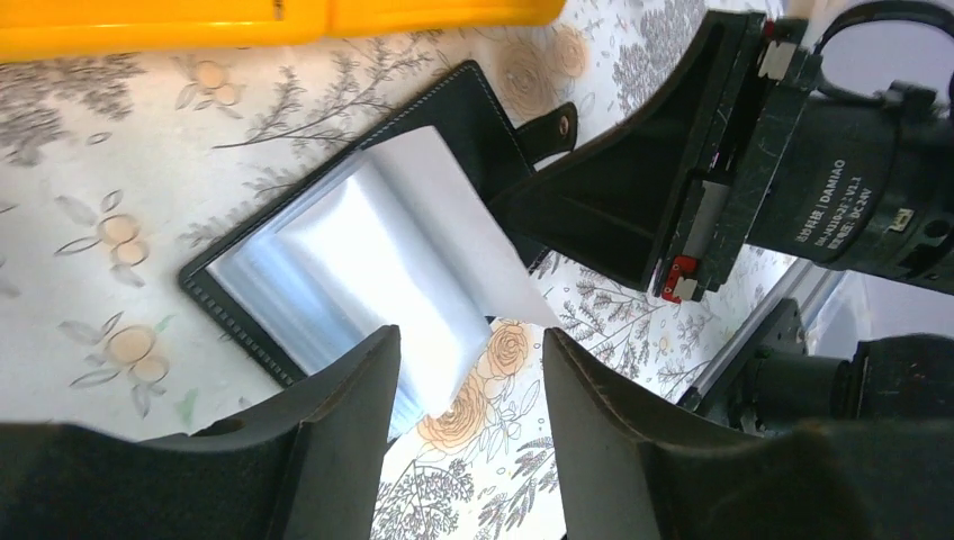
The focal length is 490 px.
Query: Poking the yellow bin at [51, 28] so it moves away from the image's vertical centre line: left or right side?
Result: Right
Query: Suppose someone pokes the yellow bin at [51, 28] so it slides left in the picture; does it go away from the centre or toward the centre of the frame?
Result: Away from the centre
